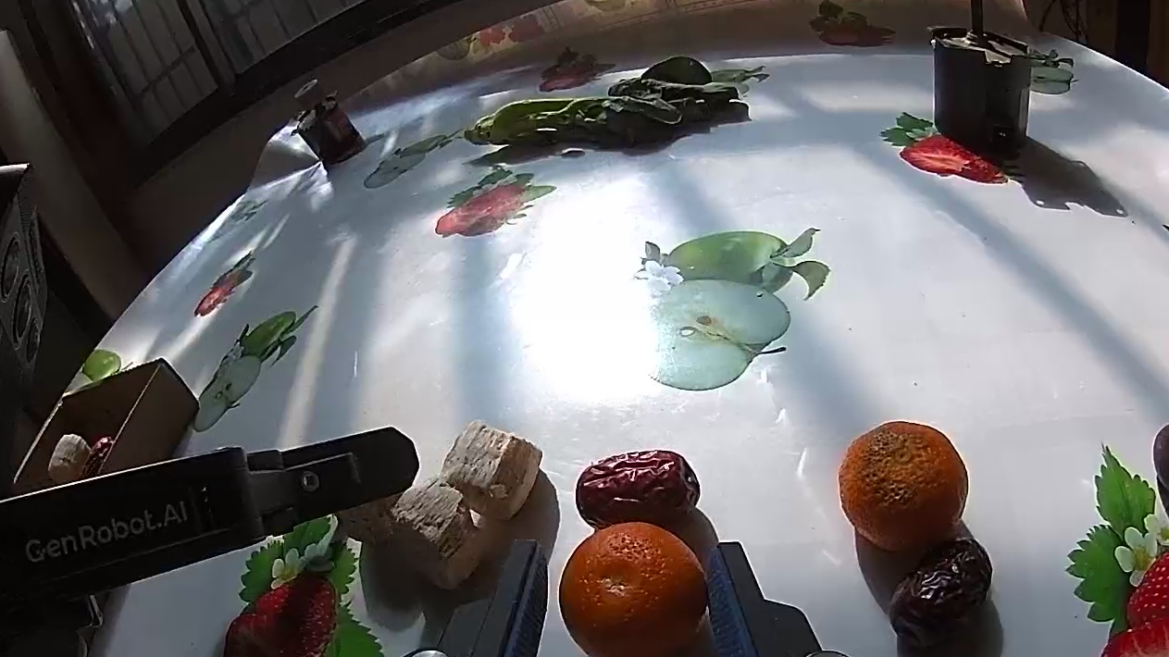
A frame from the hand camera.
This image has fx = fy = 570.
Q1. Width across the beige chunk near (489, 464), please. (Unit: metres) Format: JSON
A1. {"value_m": 0.025}

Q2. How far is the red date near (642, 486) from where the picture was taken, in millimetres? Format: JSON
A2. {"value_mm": 141}

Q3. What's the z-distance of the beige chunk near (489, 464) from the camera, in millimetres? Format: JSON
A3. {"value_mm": 153}

